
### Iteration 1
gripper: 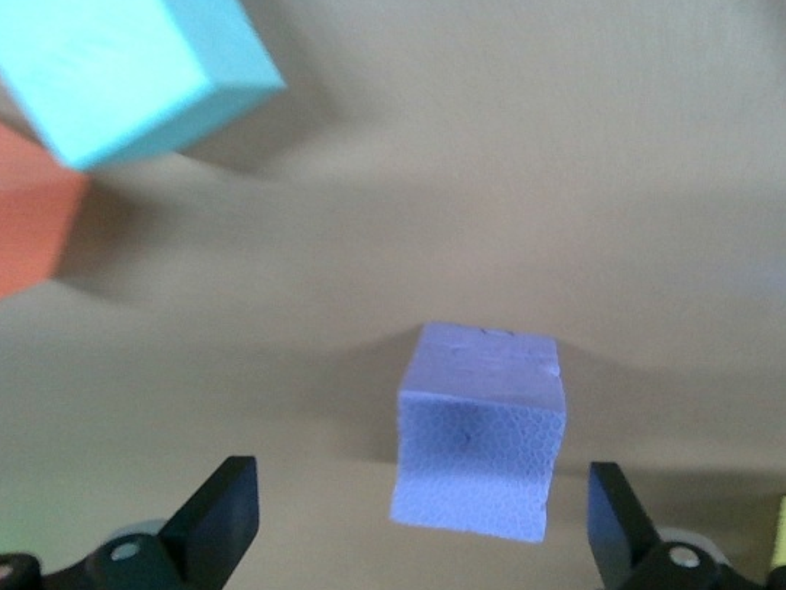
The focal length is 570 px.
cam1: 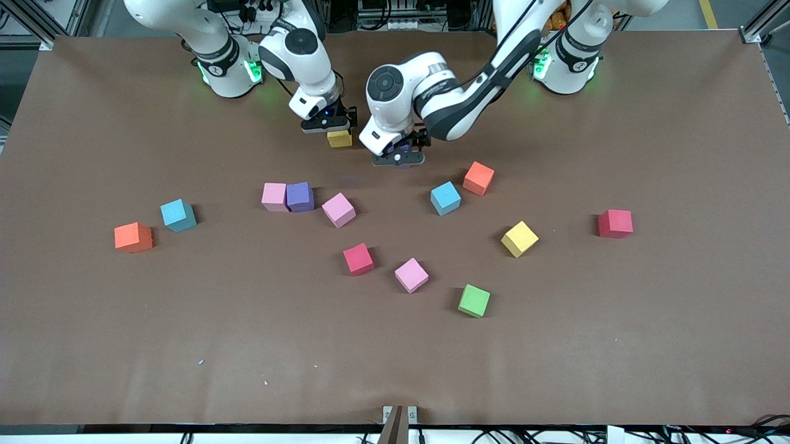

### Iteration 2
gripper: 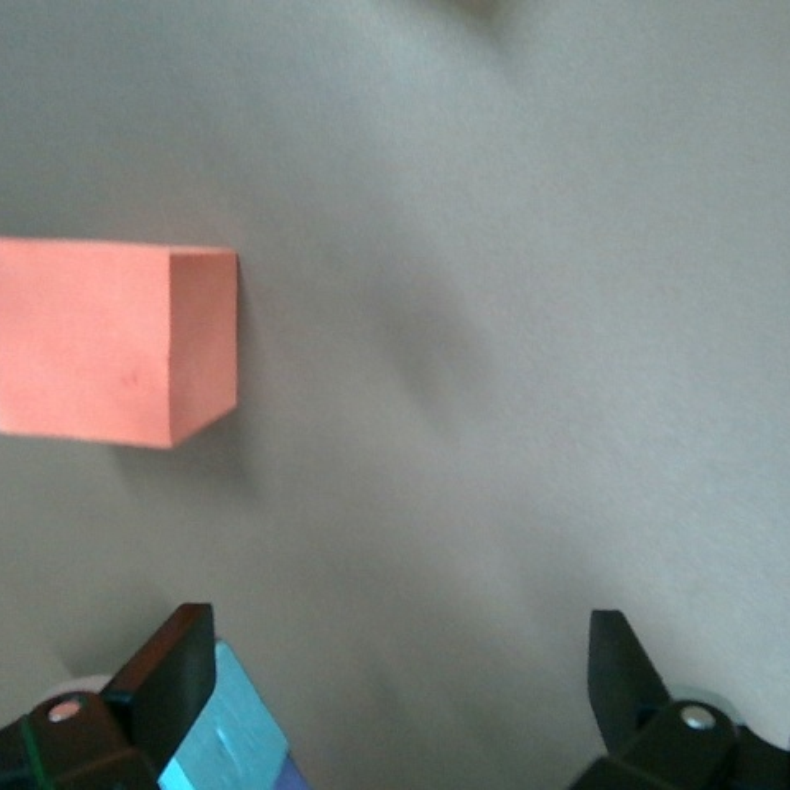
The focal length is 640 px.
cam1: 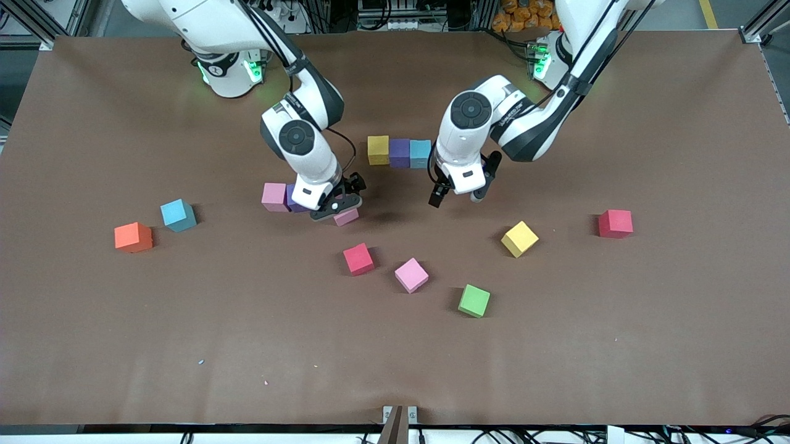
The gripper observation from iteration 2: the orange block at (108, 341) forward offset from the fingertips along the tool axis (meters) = 0.039
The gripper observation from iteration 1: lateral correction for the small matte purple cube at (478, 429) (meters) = 0.017 to the right
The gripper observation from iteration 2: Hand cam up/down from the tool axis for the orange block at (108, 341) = up
